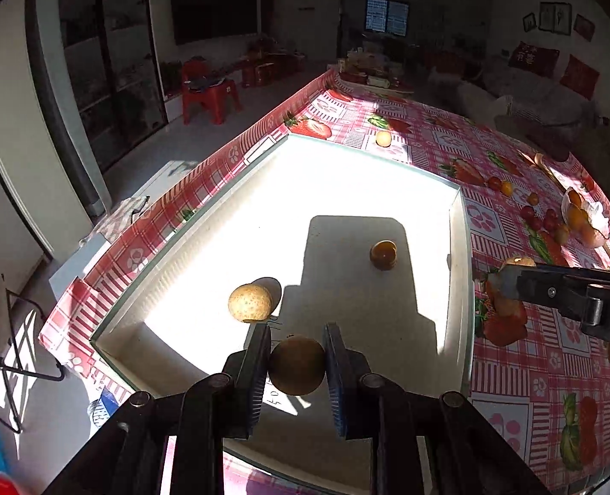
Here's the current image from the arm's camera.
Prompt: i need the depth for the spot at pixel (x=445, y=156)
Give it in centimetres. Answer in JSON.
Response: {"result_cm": 37}

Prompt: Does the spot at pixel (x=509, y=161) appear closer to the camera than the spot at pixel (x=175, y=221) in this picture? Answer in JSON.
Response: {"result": false}

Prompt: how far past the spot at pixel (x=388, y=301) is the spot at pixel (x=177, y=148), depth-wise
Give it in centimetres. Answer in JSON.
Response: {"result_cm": 133}

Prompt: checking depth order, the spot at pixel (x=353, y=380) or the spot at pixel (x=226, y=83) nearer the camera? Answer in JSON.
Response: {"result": "spot at pixel (x=353, y=380)"}

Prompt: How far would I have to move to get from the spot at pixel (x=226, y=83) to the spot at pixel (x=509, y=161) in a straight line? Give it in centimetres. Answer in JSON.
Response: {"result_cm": 199}

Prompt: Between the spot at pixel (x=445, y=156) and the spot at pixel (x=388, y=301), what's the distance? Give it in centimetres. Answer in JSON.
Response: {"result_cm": 32}

